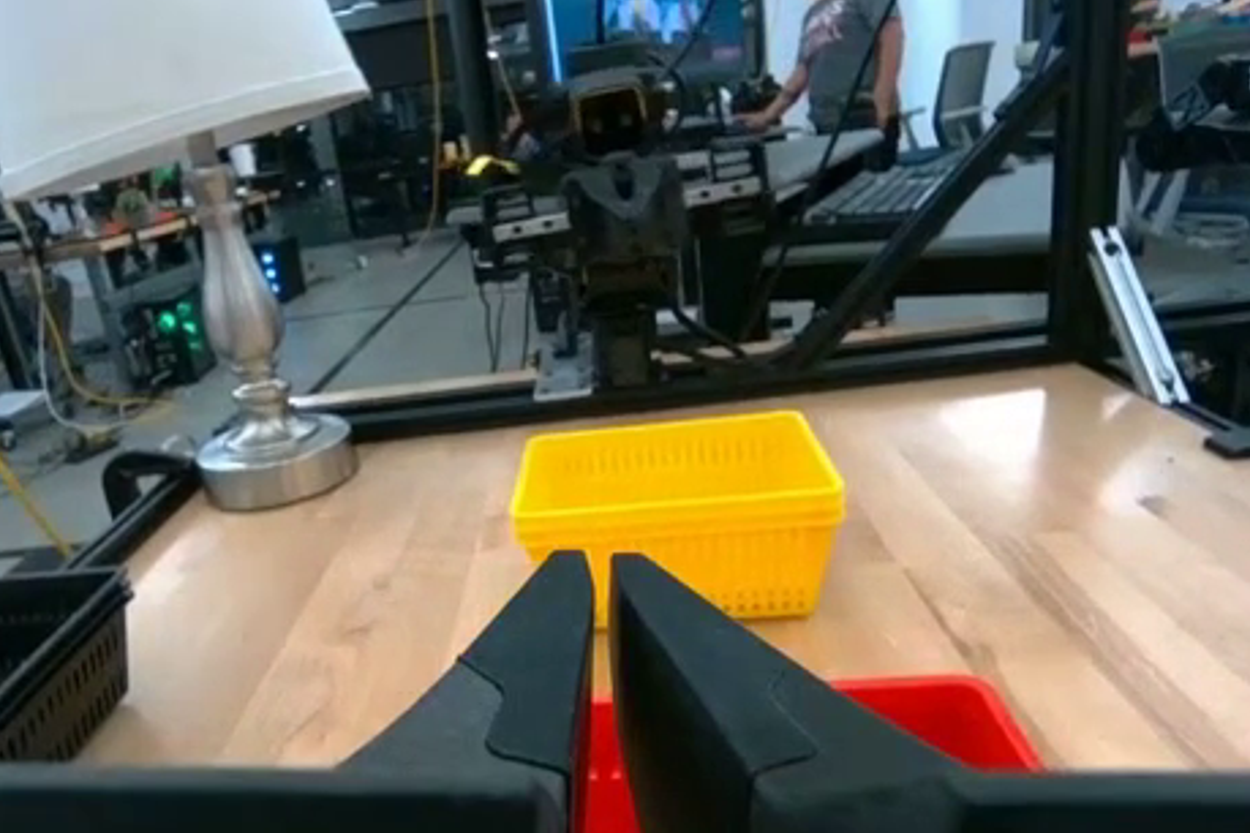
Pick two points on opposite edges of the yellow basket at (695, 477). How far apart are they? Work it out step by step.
Real size ≈ 15.1 cm
Opposite edges: (517, 538), (843, 508)
Size in pixels = sqrt((843 - 517)^2 + (538 - 508)^2) = 327 px
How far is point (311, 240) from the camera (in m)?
5.150
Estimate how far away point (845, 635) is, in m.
0.408
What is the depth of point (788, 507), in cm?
39.8
